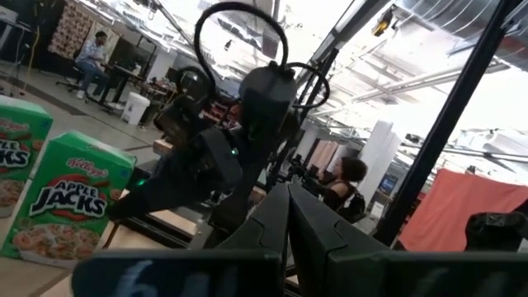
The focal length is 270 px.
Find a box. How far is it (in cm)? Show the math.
Pixel: (81, 177)
Endpoints: (42, 263), (97, 140)
Span in pixels = √((97 - 42)² + (263 - 140)²) = 135 px
Real span ≈ 13.0 cm
Distance = focal length · real span / span in pixels = 270 · 13.0 / 135 = 26.0 cm
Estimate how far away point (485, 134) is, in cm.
393.9
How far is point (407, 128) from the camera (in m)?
4.459
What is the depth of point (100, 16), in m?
4.743
